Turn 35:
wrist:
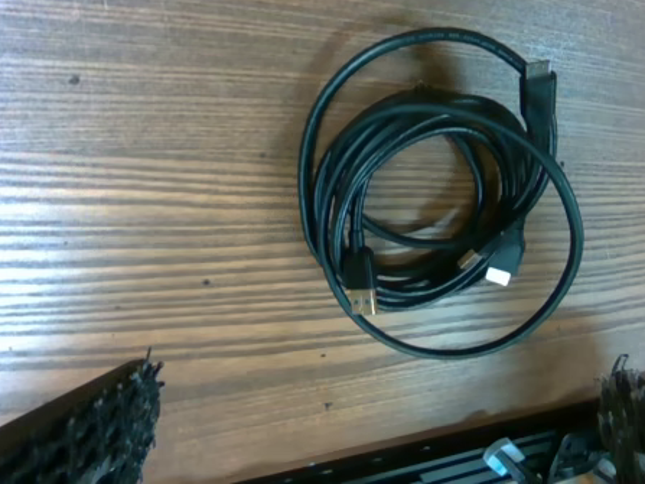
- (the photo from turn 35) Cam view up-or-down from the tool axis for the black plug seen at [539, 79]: Up.
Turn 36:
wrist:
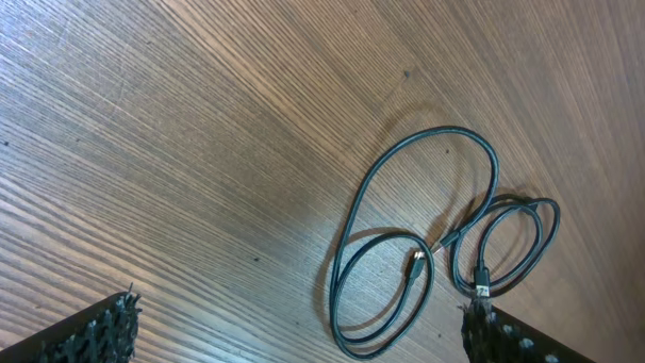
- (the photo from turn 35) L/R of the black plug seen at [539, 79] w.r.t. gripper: Right.
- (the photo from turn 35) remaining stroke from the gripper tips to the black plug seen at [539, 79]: 14.0cm.
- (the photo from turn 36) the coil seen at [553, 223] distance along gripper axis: 27.8cm.
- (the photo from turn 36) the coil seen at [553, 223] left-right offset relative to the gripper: Right 29.5cm.
